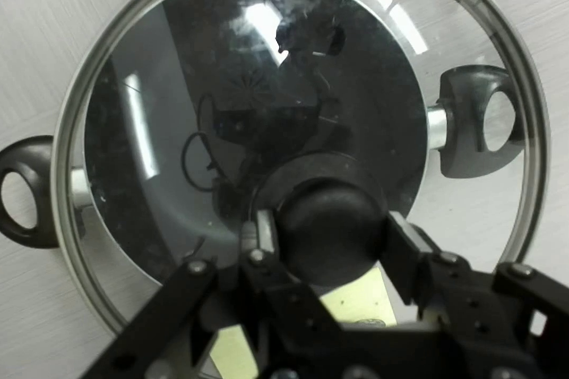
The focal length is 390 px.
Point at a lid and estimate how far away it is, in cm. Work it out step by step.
Pixel: (240, 98)
Opposite edges: (52, 178), (542, 97)
Size in pixels = √((542 - 52)² + (178 - 97)²) = 497 px
True size ≈ 25.4 cm
Depth = focal length · true size / size in pixels = 390 · 25.4 / 497 = 19.9 cm
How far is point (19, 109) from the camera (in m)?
0.354
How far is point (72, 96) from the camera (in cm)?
19.1
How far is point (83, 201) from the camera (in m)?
0.210
